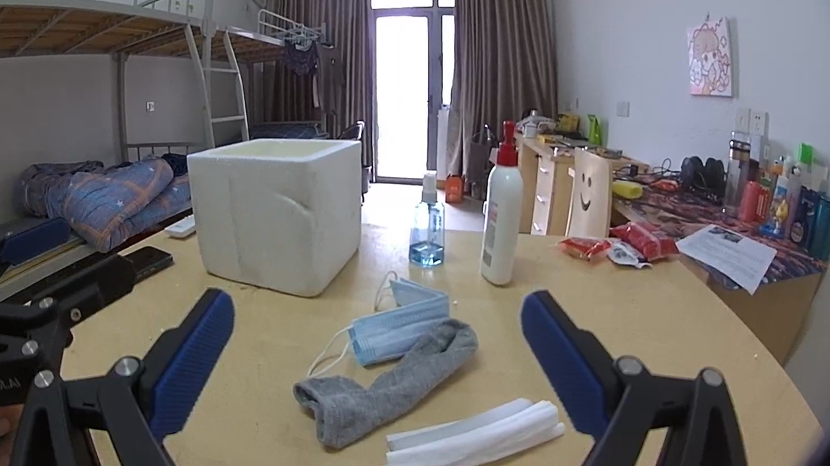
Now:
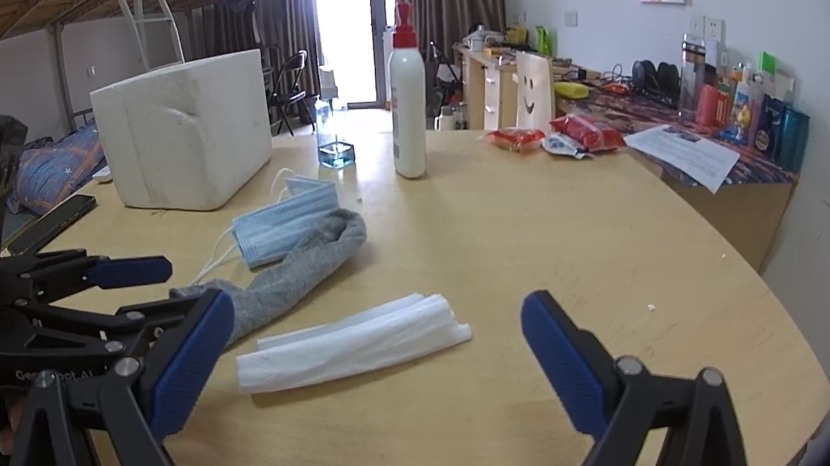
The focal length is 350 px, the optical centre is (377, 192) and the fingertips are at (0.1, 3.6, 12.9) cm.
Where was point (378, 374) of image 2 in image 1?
[494, 464]
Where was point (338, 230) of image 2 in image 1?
[449, 338]
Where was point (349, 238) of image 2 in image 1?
[464, 348]
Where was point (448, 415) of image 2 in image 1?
out of view
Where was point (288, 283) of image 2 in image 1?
[413, 386]
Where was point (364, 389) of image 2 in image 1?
out of view
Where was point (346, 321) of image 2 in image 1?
[469, 422]
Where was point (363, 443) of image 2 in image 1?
out of view
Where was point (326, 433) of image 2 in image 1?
out of view
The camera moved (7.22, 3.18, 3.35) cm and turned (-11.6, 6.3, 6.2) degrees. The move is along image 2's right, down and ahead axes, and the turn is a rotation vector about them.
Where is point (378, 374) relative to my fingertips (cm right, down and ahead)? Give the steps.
Same point in image 1: (494, 464)
Lens distortion: too large to triangulate
Depth ≈ 17.4 cm
Right of the camera ≈ 0.1 cm
Down from the camera ≈ 10.1 cm
Offset = (right, down, depth) − fingertips = (0.1, 10.1, 17.4) − (0.1, 3.6, 12.9) = (0.0, 6.5, 4.5) cm
Is that point where the fingertips would close? no
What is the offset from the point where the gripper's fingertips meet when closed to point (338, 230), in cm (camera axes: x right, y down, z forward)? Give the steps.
Same point in image 1: (449, 338)
Lens distortion: too large to triangulate
Depth ≈ 27.7 cm
Right of the camera = (x − centre x) × depth ÷ focal length = (338 − 377) × 27.7 ÷ 350 = -3.1 cm
Down from the camera = (y − centre y) × depth ÷ focal length = (230 − 192) × 27.7 ÷ 350 = 3.0 cm
Offset = (right, down, depth) − fingertips = (-3.1, 3.0, 27.7) − (0.1, 3.6, 12.9) = (-3.2, -0.6, 14.8) cm
Is that point where the fingertips would close? no
